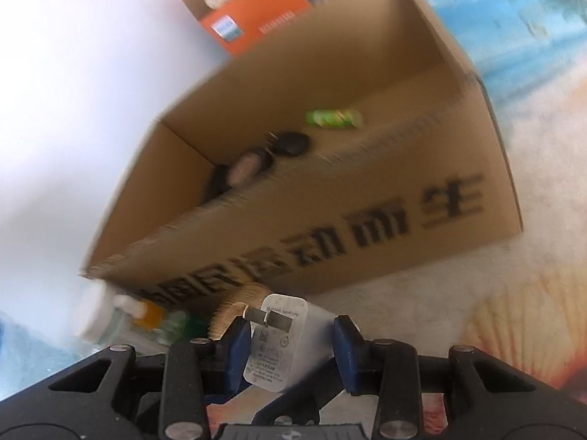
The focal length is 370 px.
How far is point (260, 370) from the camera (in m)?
0.13
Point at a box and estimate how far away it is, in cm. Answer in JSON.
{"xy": [344, 217], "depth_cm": 17.8}
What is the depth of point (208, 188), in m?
0.41
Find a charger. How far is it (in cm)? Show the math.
Location: (283, 345)
Opposite edges: (286, 390), (293, 297)
Size in the image = sqrt((293 - 286)**2 + (390 - 297)**2) = 93 px
Physical size ~ 3.4 cm
Distance from the camera = focal length * physical size / size in the image = 370 * 3.4 / 93 = 13.5 cm
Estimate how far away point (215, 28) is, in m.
1.22
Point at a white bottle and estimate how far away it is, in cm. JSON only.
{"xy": [96, 316], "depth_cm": 22.9}
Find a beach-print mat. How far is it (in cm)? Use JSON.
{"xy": [541, 320], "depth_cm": 15.2}
